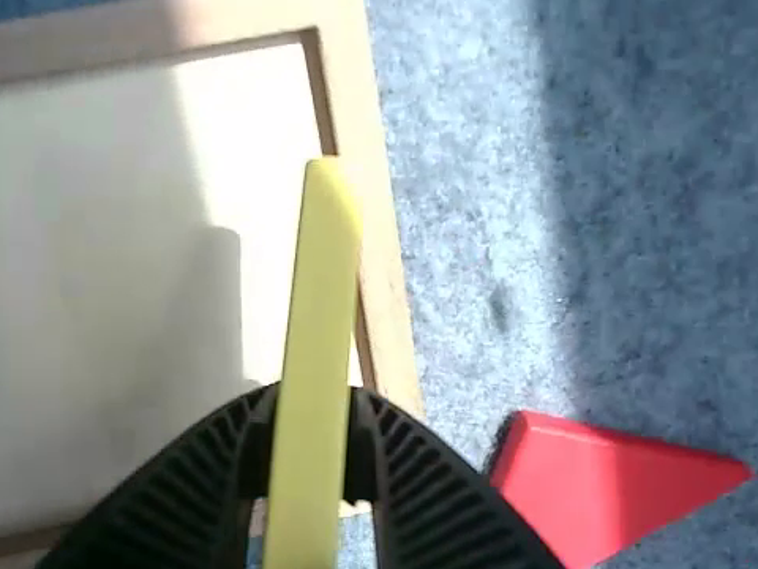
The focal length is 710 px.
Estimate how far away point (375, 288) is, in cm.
16.1
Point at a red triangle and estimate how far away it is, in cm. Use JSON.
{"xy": [596, 489], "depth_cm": 18.4}
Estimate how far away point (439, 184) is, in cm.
16.1
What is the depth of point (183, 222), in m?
0.153
